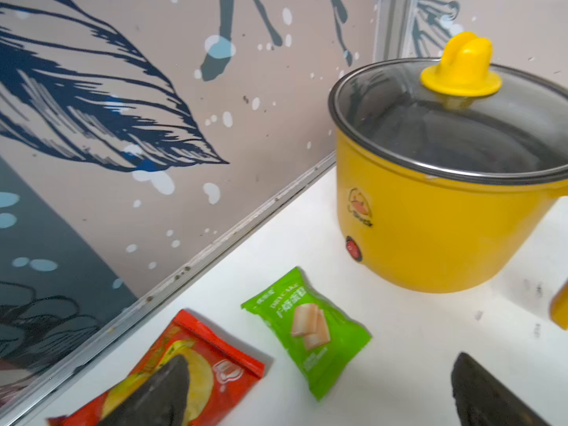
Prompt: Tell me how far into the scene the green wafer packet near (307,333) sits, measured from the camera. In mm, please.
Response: Approximately 183 millimeters.

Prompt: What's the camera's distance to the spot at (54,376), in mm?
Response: Approximately 258 millimeters.

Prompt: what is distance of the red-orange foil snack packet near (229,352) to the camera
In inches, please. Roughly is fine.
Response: Approximately 8 inches.

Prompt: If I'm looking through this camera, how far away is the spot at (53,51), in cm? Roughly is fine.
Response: Approximately 19 centimeters.

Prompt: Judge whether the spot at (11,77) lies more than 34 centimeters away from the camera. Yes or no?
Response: No.

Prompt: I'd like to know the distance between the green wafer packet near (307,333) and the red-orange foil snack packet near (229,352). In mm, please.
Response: Approximately 56 millimeters.

